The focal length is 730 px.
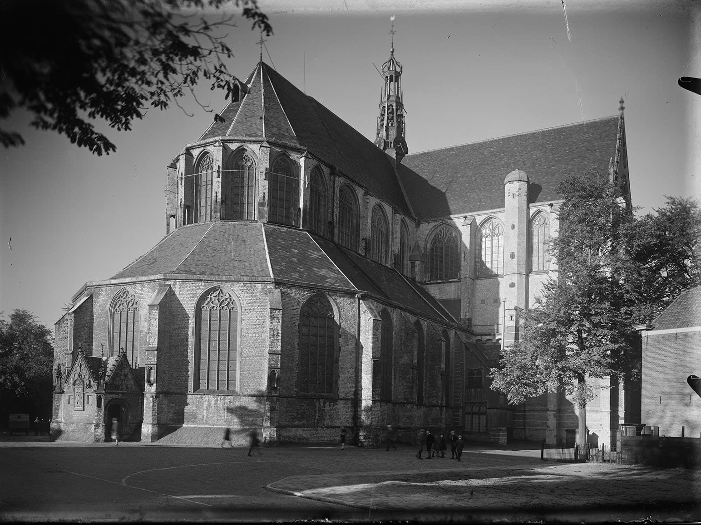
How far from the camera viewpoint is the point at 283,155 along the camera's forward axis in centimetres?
3606

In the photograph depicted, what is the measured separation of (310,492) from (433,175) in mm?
40221

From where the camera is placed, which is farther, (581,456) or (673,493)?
(581,456)

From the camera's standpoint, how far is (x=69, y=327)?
31.7 metres

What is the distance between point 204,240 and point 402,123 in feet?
96.9

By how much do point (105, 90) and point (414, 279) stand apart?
127 ft

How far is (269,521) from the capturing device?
32.8ft

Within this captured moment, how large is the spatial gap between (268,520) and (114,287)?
23675mm

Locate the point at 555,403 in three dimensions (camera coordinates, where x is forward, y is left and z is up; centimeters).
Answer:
(4208, -1181, -817)

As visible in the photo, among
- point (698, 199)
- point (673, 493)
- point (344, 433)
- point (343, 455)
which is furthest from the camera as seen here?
point (344, 433)

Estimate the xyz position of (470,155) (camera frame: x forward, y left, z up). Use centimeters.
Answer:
(5339, -877, 784)

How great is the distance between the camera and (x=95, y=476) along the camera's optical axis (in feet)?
55.1

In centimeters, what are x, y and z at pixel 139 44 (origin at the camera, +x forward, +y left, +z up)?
(1089, 315, 326)

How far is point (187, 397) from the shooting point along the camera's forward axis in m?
29.7

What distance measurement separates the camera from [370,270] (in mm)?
40126

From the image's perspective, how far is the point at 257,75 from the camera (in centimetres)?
3852

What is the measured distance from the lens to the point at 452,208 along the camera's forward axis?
50009 millimetres

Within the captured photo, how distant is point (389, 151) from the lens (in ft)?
186

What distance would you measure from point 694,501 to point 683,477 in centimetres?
1095

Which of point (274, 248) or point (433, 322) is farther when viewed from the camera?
point (433, 322)

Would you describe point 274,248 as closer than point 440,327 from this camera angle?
Yes

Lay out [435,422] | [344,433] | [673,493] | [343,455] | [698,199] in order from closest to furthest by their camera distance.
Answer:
1. [698,199]
2. [673,493]
3. [343,455]
4. [344,433]
5. [435,422]

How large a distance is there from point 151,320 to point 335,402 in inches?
341
